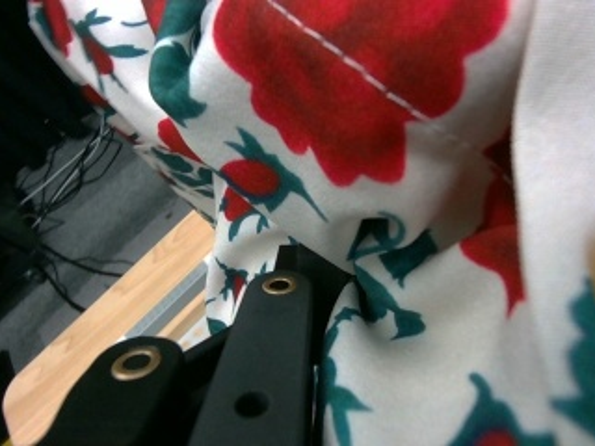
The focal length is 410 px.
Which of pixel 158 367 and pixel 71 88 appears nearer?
pixel 158 367

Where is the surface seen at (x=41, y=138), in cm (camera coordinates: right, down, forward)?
(-114.2, -38.1, 191.0)

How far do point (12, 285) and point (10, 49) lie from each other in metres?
0.94

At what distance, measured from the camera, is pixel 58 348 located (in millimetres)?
429

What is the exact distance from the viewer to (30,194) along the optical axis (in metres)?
1.82

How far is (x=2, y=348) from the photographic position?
139.8cm

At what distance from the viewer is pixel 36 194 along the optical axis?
5.933ft

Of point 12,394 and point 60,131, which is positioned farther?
point 60,131

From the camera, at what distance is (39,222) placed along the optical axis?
1677mm

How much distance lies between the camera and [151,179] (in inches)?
63.14

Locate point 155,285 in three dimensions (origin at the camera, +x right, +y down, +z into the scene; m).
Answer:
(-0.144, 0.064, 0.426)

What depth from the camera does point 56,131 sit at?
1949 mm

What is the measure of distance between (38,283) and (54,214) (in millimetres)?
325

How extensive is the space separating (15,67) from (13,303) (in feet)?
3.08

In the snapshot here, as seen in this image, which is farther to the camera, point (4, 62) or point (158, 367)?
point (4, 62)

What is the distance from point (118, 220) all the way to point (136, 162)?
280mm

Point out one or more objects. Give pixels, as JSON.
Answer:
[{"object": "floral cloth", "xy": [458, 158]}]

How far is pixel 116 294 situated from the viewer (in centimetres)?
43.9
